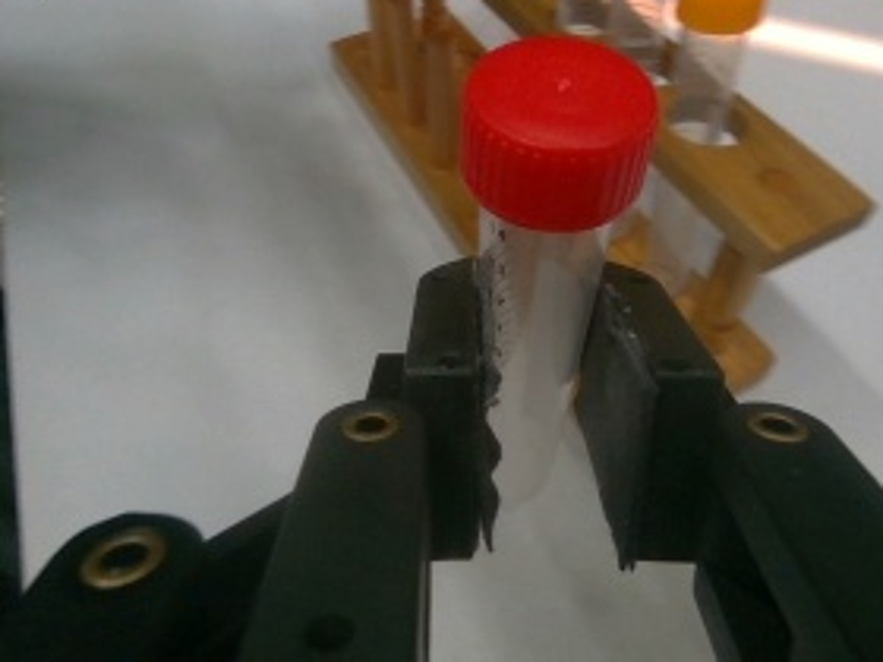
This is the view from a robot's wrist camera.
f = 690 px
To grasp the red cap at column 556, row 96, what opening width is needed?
1.6 cm
